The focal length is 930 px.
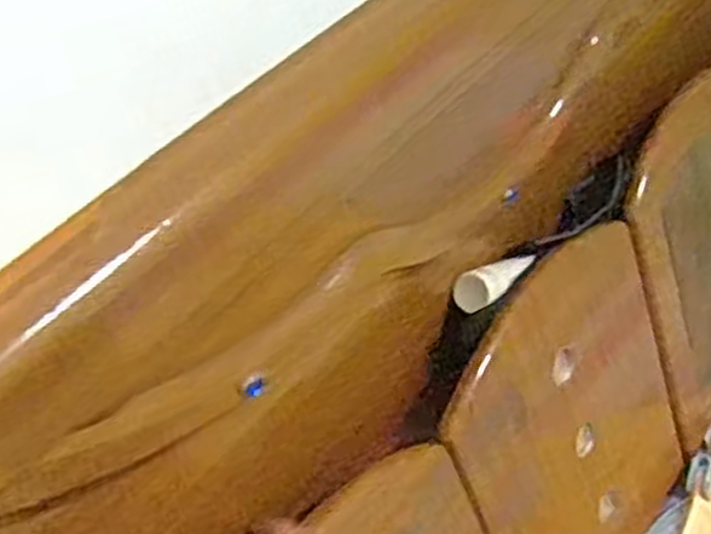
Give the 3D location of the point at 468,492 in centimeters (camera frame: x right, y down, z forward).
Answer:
(8.8, 17.4, 71.5)

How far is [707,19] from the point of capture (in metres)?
1.083

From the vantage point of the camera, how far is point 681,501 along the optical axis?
982mm

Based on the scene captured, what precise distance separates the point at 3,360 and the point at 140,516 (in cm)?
22.2

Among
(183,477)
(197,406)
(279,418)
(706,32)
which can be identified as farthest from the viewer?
(706,32)

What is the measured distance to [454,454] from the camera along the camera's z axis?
695mm

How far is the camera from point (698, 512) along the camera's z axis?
0.964 meters

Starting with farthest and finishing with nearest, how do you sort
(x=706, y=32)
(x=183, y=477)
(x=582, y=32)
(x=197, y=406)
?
(x=706, y=32), (x=582, y=32), (x=183, y=477), (x=197, y=406)

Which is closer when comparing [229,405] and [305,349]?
[229,405]

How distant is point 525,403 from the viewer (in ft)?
2.451

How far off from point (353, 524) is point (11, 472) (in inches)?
9.69

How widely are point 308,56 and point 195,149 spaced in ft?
0.268

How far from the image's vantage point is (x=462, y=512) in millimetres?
709

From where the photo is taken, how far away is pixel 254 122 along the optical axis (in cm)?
45.2

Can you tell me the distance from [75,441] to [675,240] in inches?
26.55

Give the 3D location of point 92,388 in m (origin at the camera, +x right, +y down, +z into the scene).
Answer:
(-0.107, 0.050, 0.406)

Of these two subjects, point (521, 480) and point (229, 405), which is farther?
point (521, 480)

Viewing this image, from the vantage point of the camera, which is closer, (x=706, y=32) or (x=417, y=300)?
(x=417, y=300)

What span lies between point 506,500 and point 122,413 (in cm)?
41.6

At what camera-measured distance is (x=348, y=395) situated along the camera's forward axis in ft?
2.209

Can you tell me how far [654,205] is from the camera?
2.914ft

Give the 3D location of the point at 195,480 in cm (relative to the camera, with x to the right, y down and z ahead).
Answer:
(-9.4, 12.7, 57.7)

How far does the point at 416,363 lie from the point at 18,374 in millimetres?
399
